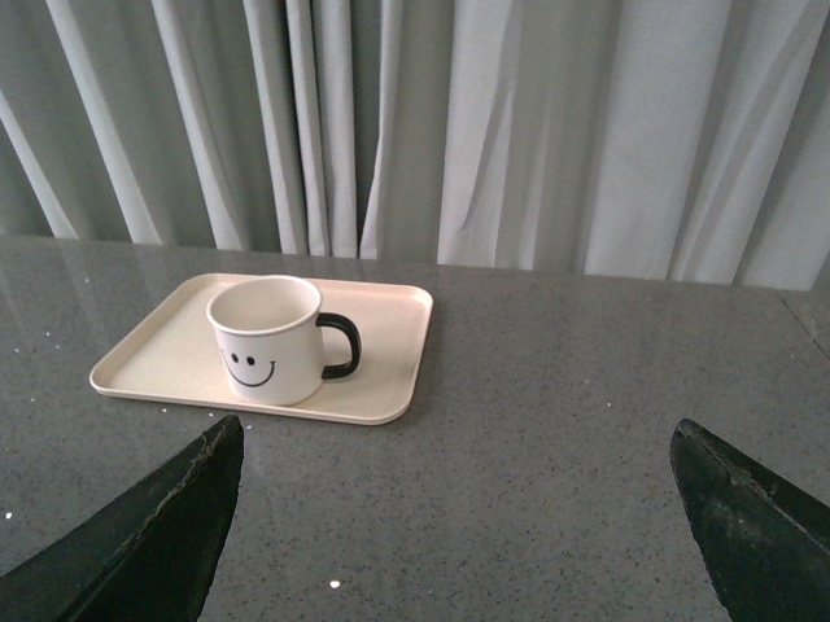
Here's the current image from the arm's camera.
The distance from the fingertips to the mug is 12.8 in.
